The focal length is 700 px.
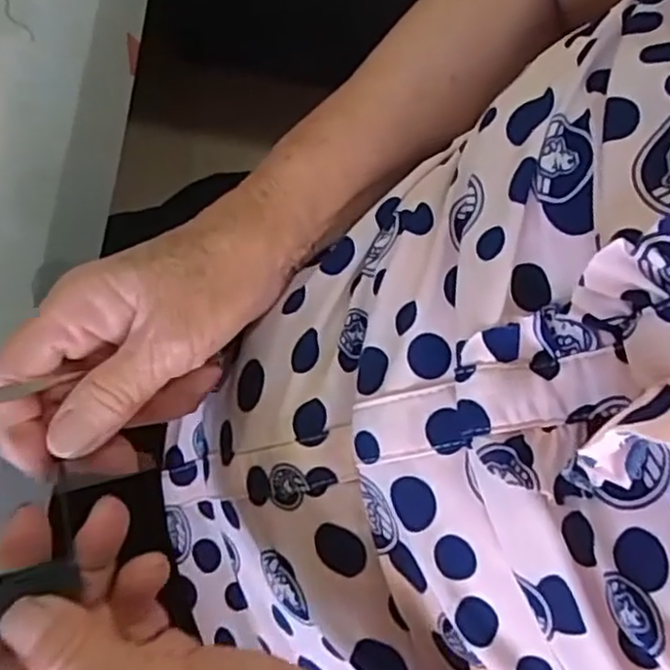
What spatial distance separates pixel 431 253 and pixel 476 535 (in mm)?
98

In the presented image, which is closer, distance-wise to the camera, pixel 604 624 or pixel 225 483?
pixel 604 624

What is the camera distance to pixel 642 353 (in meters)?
0.18

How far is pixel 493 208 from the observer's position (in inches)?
9.17

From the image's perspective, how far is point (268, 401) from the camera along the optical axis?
29.3cm

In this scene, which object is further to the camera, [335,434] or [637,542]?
[335,434]

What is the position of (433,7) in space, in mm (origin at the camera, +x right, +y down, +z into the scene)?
(47, -158, 317)

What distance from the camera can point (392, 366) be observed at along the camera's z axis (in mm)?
249

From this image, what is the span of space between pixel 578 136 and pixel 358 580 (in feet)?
0.60

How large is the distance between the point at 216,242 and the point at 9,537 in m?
0.13

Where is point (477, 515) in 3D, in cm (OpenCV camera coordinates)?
(4.7, 5.7, 23.7)

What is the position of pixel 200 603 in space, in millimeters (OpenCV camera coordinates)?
(-65, 127, 359)

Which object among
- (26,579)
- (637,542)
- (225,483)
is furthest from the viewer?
(225,483)

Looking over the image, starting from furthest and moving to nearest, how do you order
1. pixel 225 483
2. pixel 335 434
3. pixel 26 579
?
1. pixel 225 483
2. pixel 335 434
3. pixel 26 579

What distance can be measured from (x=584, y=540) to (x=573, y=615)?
0.02 m

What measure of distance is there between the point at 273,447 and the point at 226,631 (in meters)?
0.12

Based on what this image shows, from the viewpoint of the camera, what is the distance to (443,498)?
241mm

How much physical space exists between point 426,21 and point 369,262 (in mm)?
122

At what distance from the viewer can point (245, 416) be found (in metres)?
0.30

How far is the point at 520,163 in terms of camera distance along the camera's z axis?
22.9cm

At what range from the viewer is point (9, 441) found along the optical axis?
10.08 inches

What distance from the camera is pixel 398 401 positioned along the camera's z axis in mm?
245

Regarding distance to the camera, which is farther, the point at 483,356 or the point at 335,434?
the point at 335,434
